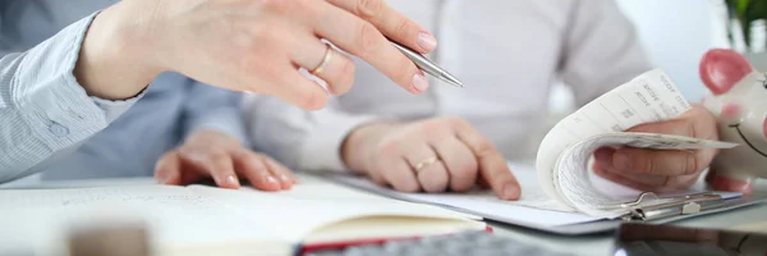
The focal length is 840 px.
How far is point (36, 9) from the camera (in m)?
0.85
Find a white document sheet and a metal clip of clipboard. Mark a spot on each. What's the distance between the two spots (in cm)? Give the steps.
White document sheet: at (490, 202), depth ≈ 68.0 cm
Metal clip of clipboard: at (671, 206), depth ≈ 62.4 cm
Offset across the image ≈ 12.8 cm
Depth offset = 68.0 − 62.4 = 5.6 cm
Total distance = √(offset across the image² + depth offset²) = √(12.8² + 5.6²) = 14.0 cm
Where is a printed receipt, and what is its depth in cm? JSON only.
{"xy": [610, 131], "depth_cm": 63.8}
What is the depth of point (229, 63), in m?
0.61
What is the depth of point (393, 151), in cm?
78.9
